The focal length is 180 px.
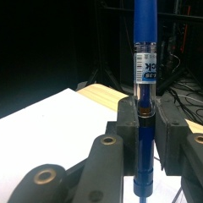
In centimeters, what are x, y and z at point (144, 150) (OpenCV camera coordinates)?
(2.1, 2.4, 8.9)

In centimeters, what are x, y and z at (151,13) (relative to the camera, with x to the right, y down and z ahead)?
(2.1, -3.8, 7.7)

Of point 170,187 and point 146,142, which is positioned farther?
point 170,187

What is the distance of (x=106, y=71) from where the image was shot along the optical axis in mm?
1428

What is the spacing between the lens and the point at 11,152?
0.327 meters

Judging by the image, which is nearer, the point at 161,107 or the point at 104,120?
the point at 161,107

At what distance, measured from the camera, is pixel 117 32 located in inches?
53.74

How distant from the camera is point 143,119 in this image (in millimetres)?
88

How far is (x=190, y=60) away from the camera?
5.600ft

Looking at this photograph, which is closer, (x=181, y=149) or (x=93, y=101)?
(x=181, y=149)

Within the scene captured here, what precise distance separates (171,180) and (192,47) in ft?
5.747

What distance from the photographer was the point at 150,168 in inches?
3.54

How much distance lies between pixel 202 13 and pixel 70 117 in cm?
150.5

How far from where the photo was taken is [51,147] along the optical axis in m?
0.327

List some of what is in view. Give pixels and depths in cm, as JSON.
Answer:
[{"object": "pen", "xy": [146, 76], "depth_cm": 7.9}]

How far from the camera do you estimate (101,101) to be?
475 millimetres

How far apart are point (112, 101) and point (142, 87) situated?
1.265 feet

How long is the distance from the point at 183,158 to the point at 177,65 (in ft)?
6.315
